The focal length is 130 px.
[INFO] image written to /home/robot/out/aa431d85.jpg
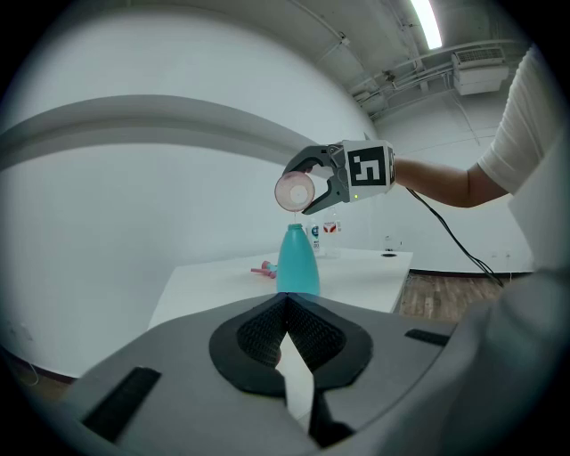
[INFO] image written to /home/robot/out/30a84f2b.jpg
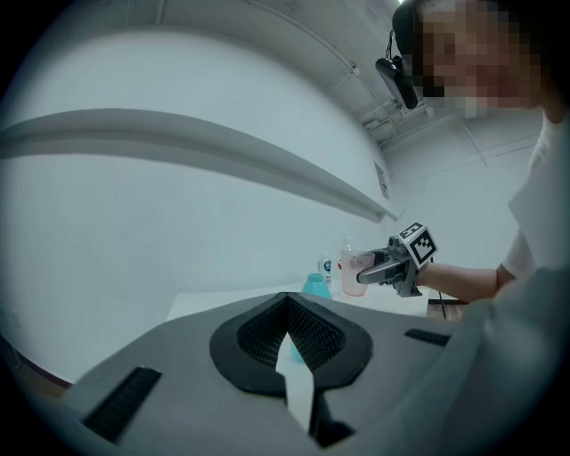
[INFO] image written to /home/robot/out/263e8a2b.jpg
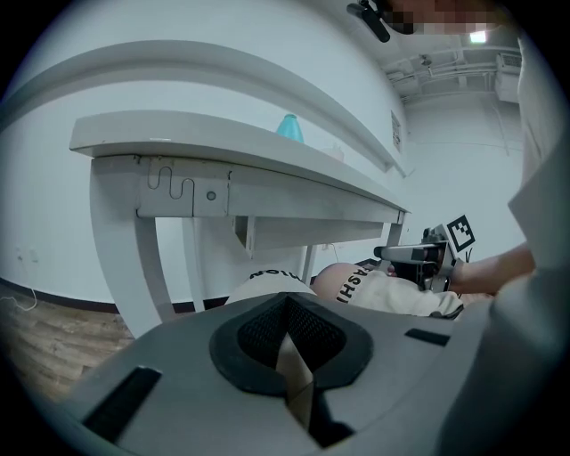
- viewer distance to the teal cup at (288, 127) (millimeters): 235
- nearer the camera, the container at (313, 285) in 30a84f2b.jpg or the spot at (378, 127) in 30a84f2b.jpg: container at (313, 285) in 30a84f2b.jpg
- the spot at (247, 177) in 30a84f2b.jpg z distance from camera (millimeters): 710
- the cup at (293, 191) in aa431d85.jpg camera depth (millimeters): 259
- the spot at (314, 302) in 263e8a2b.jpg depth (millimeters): 89
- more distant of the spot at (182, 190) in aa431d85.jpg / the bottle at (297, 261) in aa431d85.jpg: spot at (182, 190) in aa431d85.jpg
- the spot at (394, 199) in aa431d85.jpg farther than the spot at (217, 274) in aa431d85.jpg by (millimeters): 1439
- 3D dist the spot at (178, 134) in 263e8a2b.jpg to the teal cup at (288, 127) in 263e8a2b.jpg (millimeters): 235
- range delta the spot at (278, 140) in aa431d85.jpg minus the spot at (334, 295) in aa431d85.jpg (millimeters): 549
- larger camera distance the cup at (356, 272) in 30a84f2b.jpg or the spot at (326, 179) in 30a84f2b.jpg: spot at (326, 179) in 30a84f2b.jpg
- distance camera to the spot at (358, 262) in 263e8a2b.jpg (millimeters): 1524
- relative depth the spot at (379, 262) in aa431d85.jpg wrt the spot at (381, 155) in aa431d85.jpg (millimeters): 249
